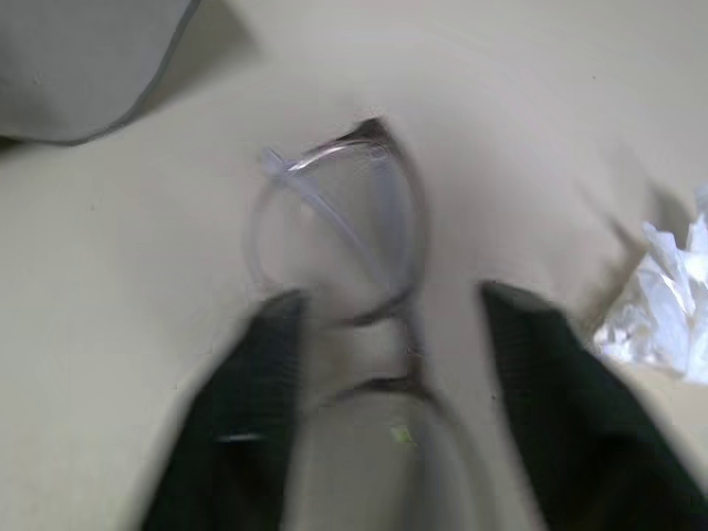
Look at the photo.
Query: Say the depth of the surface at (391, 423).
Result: 4.2 inches.
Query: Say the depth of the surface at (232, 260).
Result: 4.7 inches.
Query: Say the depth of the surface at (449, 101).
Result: 6.1 inches.
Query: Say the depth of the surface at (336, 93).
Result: 5.7 inches.
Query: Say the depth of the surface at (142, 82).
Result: 5.1 inches.
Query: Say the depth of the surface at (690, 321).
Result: 5.3 inches.
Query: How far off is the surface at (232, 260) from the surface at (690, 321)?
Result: 5.6 inches.
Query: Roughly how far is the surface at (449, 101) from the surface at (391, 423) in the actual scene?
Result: 4.4 inches.
